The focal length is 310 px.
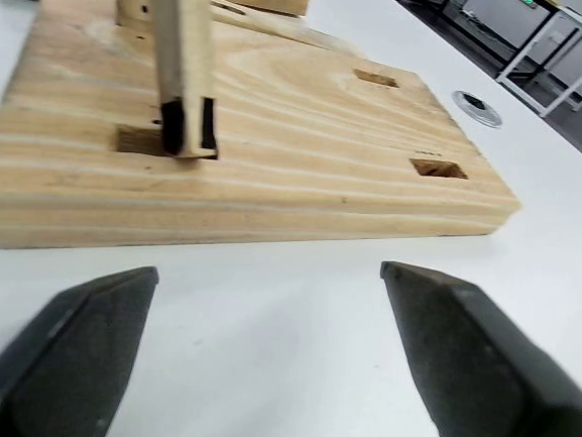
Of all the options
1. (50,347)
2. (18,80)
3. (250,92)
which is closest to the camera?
(50,347)

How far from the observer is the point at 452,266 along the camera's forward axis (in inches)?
6.82

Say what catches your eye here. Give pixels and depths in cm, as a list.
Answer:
- black-tipped bar [184, 63]: 9.7 cm

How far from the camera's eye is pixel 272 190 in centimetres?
12.1

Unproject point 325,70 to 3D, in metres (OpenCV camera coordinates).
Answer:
(0.022, -0.096, 0.206)

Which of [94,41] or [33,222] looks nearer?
[33,222]

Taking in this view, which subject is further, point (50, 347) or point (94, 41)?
point (94, 41)

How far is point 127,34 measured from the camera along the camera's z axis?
14.9 centimetres

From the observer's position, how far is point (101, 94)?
0.118m

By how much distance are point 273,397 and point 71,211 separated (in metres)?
0.090

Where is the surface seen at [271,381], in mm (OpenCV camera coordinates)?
(-7, 57, 103)

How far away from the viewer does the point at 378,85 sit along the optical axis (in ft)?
0.725

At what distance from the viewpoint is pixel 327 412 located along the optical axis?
0.103 metres

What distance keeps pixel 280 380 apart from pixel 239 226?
0.200ft

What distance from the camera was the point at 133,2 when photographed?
6.09 inches

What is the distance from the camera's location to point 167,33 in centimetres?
9.6

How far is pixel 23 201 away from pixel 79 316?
0.053 meters

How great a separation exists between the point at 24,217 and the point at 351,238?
134 millimetres
